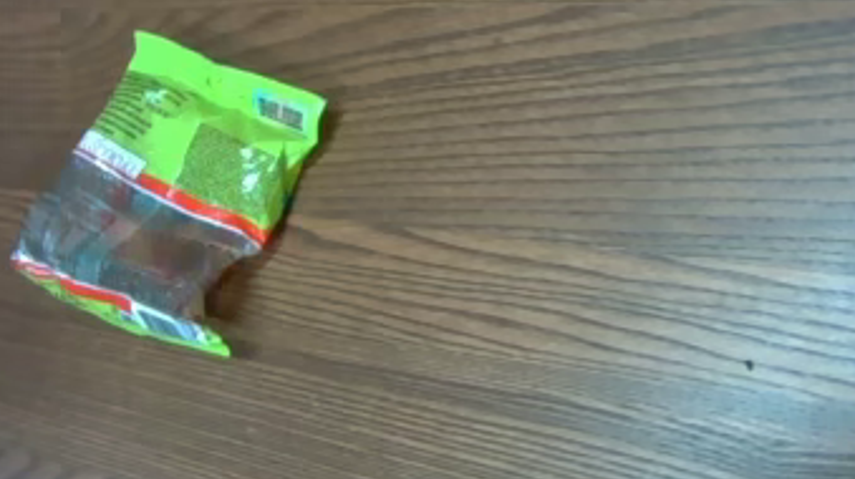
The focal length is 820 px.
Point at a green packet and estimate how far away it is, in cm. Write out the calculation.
Pixel: (160, 207)
Edges: (112, 321), (218, 67)
Span in pixels = sqrt((218 - 112)^2 + (321 - 67)^2) = 275 px
Physical span: about 15.5 cm
Distance from the camera = focal length * physical span / span in pixels = 820 * 15.5 / 275 = 46.2 cm
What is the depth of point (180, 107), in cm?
45.6
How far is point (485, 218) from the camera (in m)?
0.41
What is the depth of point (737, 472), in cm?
35.1
